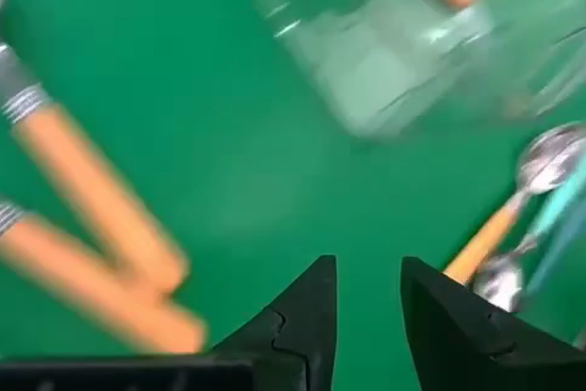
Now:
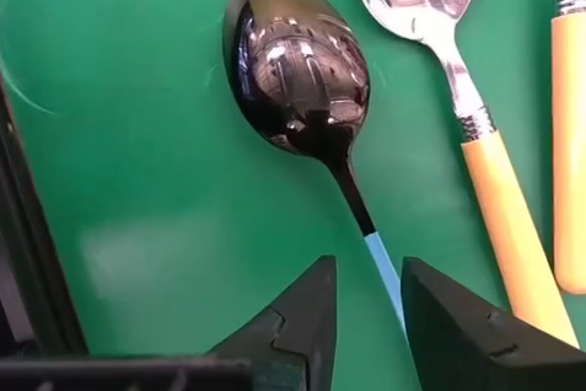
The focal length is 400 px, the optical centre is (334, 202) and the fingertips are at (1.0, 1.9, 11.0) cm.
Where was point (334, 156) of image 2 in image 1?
out of view
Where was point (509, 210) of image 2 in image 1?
[61, 265]
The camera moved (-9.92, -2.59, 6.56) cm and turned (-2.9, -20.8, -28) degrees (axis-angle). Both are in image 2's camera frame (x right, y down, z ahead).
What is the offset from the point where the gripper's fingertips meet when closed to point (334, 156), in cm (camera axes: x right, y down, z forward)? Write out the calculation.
In image 1: out of view, so can't triangulate
Depth by eye ≈ 12.1 cm
Right of the camera = (x - centre x) · depth / focal length = (334 - 334) · 12.1 / 400 = 0.0 cm
Down from the camera = (y - centre y) · depth / focal length = (156 - 202) · 12.1 / 400 = -1.4 cm
Offset = (right, down, depth) - fingertips = (0.0, -1.4, 12.1) - (1.0, 1.9, 11.0) = (-1.0, -3.3, 1.1) cm
Between the fingers? no
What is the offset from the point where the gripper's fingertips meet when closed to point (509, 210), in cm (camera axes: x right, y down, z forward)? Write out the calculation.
In image 1: (61, 265)
Lens distortion: small
With the camera's turn undone = (61, 265) rotated by (2.9, 20.8, 28) degrees = (240, 154)
Disparity in x = 240 - 509 = -269 px
Pixels from centre = 240 - 334 = -94 px
Depth = (focal length · move right - pixels from centre · move ahead) / disparity = (400 · (-9.92) - (-94) · 6.56) / (-269) = (-3968 - (-616.64)) / (-269) = -3351.36 / (-269) = 12.5 cm
Right of the camera = (x - centre x) · depth / focal length = (509 - 334) · 12.5 / 400 = 5.5 cm
Down from the camera = (y - centre y) · depth / focal length = (210 - 202) · 12.5 / 400 = 0.2 cm
Offset = (right, down, depth) - fingertips = (5.5, 0.2, 12.5) - (1.0, 1.9, 11.0) = (4.5, -1.7, 1.5) cm
Between the fingers? no
